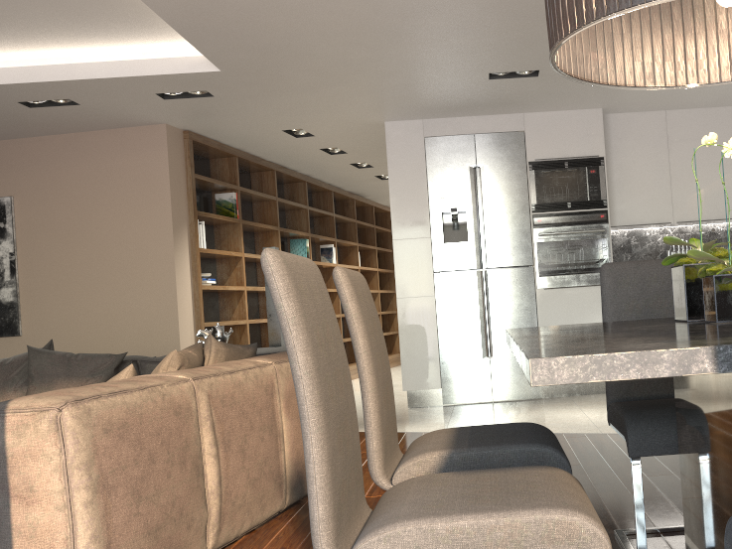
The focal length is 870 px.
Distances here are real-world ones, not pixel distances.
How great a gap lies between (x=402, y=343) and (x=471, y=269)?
0.88 metres

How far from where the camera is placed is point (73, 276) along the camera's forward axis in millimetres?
7713

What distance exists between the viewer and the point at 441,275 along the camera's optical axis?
7.60 m

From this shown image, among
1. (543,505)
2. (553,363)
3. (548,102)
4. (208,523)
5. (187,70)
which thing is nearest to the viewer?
(553,363)

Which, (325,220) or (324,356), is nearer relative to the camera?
(324,356)

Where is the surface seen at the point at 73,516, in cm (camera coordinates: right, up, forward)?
(-79, -66, 254)

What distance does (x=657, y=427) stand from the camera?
2.48 metres

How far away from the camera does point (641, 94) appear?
700 centimetres

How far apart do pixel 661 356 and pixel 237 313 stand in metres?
7.62

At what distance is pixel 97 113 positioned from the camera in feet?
23.3

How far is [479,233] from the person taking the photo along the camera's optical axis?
25.0 ft

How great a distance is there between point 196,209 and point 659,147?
4.10 meters

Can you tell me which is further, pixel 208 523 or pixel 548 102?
pixel 548 102

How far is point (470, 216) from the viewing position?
7.57 m

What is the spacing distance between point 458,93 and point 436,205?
1.16m

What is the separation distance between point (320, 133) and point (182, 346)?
2254 millimetres

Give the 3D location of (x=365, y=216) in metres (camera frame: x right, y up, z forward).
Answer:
(0.00, 0.85, 13.11)

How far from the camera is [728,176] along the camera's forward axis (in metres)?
7.52

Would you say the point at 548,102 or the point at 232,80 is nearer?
the point at 232,80

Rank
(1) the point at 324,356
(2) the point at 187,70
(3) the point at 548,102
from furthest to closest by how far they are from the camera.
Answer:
(3) the point at 548,102
(2) the point at 187,70
(1) the point at 324,356

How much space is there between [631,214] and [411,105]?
2217 millimetres

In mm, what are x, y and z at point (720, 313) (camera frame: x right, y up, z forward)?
(818, -89, 1928)

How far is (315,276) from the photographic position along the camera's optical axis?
1.77 metres
